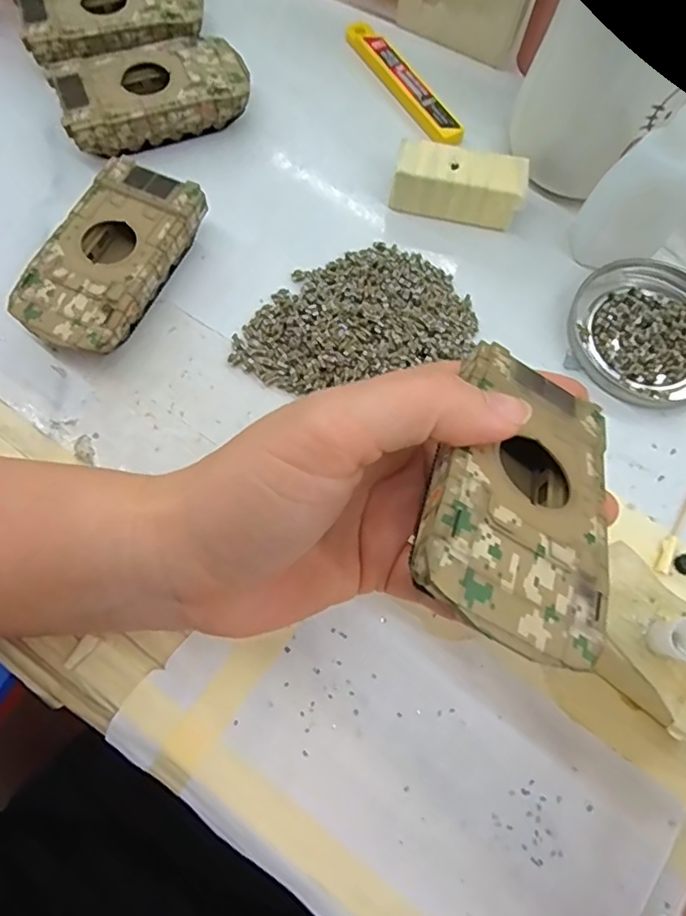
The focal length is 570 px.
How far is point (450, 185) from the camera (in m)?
0.281
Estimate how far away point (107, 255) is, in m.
0.255
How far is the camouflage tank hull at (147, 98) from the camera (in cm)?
30.4
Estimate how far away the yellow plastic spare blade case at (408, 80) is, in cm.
32.7
